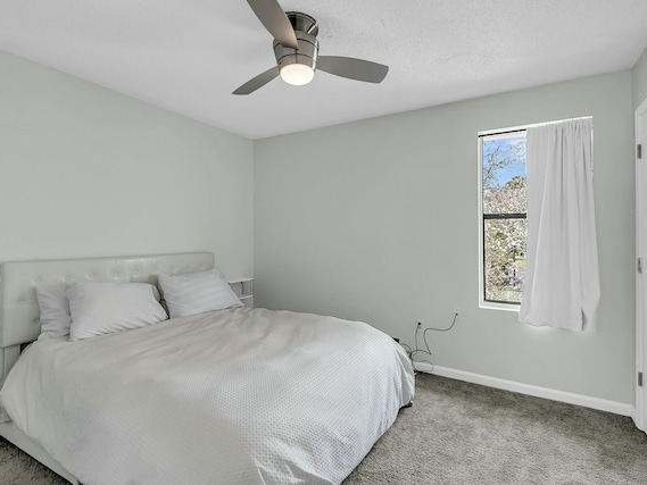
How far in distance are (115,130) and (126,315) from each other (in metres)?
1.54

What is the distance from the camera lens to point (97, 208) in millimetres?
2937

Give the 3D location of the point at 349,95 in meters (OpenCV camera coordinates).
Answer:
(0.22, -1.23, 3.02)

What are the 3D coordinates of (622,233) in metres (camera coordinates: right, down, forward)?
(2.12, -0.06, 2.46)

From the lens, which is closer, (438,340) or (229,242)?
(438,340)

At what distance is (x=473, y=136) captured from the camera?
304 centimetres

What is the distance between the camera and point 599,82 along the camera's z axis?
2.53 m

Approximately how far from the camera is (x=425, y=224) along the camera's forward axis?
10.7 ft

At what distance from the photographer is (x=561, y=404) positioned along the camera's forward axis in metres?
2.64

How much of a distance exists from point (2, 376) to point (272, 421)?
2182mm

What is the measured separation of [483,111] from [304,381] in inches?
103

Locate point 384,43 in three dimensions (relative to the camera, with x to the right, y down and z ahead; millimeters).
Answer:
(380, -1220, 2190)

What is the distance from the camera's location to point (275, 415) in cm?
147

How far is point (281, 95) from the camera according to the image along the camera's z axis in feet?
10.00

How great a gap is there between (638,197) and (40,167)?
13.4ft

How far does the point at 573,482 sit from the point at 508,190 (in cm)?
211

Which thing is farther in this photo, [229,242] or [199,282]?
[229,242]

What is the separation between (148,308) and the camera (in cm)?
278

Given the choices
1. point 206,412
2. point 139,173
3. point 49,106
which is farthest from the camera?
point 139,173

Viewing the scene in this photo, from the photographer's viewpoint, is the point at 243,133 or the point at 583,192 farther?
the point at 243,133

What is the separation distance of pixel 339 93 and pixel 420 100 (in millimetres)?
716

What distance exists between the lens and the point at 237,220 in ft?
13.8

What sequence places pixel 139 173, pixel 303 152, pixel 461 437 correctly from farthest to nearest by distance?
pixel 303 152, pixel 139 173, pixel 461 437
